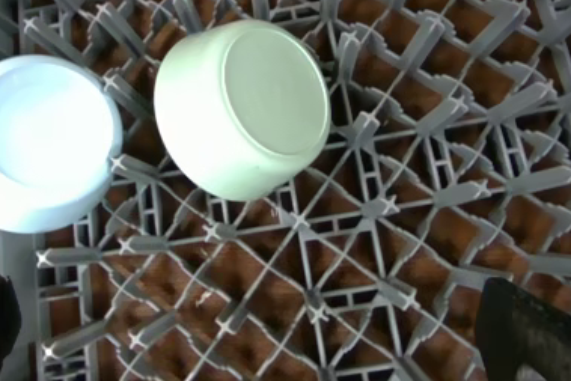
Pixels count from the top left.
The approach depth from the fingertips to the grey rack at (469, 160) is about 23.8cm.
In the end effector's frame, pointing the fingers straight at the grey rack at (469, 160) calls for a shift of 16.2cm right and 10.1cm down.
